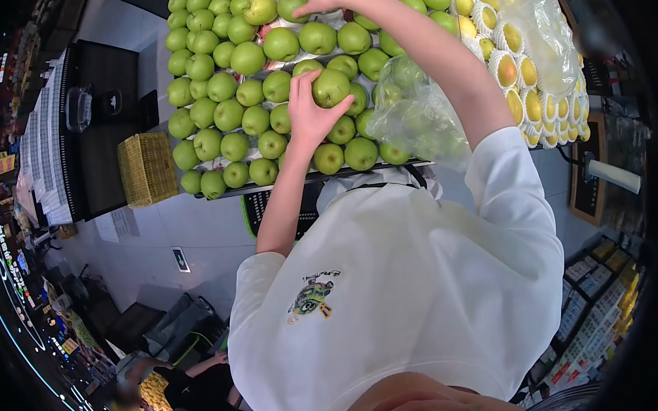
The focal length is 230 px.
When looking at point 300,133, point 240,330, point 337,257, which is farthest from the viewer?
point 300,133

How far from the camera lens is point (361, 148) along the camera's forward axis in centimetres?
49.8

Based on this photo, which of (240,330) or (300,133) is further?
(300,133)

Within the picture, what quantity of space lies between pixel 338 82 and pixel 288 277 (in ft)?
1.09

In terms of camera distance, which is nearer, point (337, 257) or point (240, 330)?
point (240, 330)

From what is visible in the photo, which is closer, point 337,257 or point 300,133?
point 337,257

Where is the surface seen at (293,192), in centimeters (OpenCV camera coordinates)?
(-6.6, -2.5, 42.4)

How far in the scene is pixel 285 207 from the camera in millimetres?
427

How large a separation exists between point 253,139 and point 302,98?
0.907 ft

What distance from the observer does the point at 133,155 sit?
125.1cm

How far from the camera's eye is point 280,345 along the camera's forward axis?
22.2 cm

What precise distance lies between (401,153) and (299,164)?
243 millimetres

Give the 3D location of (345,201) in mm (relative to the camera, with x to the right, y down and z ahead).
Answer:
(32, -7, 435)

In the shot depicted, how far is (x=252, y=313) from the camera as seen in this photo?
0.27m

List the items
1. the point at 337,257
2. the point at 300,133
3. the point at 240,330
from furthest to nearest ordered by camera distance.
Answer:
1. the point at 300,133
2. the point at 337,257
3. the point at 240,330

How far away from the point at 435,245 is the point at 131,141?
1981 millimetres

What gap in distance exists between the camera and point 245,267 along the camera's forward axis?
39.5 cm

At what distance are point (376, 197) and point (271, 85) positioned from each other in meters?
0.34

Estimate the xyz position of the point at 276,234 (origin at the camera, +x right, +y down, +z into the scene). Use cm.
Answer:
(-10.2, 5.8, 43.3)

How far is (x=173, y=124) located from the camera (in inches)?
19.28

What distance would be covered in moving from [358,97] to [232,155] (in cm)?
33.1

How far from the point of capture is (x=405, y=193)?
0.42 meters

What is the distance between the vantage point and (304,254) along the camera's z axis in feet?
1.11
